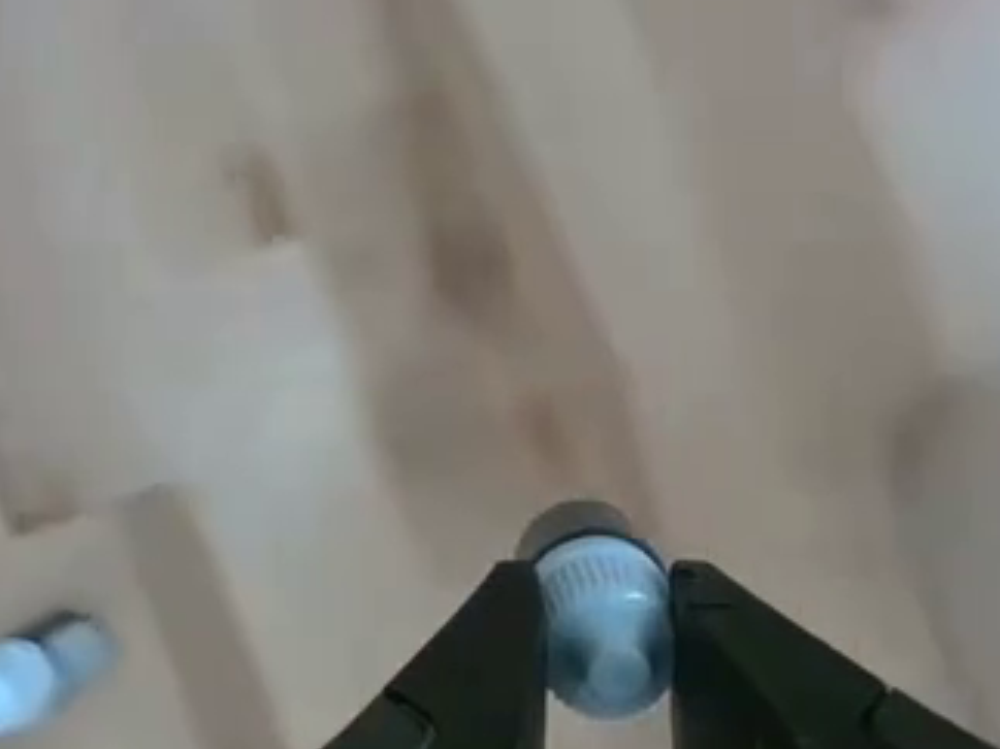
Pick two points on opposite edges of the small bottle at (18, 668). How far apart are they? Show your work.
Physical span ≈ 1.9 cm
Opposite edges: (3, 638), (43, 718)
Apparent span = sqrt((43 - 3)^2 + (718 - 638)^2) = 89 px
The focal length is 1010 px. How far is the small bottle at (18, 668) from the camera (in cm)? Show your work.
Distance = focal length * physical span / apparent span = 1010 * 1.9 / 89 = 21.6 cm
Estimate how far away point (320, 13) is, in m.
0.229
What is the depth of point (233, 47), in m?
0.229
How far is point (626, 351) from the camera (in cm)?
23.4
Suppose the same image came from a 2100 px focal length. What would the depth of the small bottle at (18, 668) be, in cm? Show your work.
Distance = focal length * physical span / apparent span = 2100 * 1.9 / 89 = 44.8 cm
